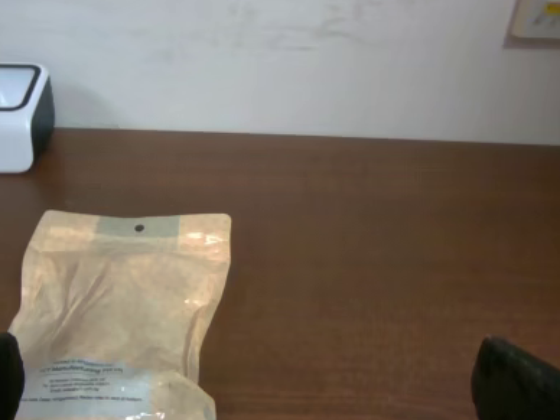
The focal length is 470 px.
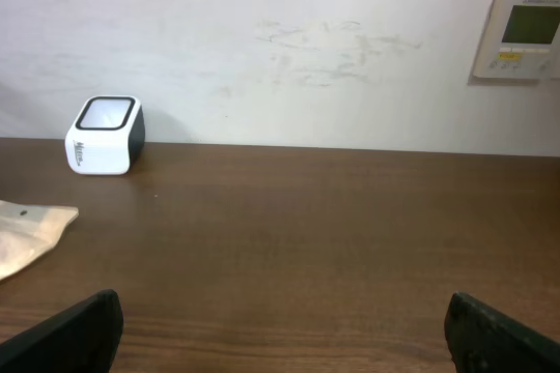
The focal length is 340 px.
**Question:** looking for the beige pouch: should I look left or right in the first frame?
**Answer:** left

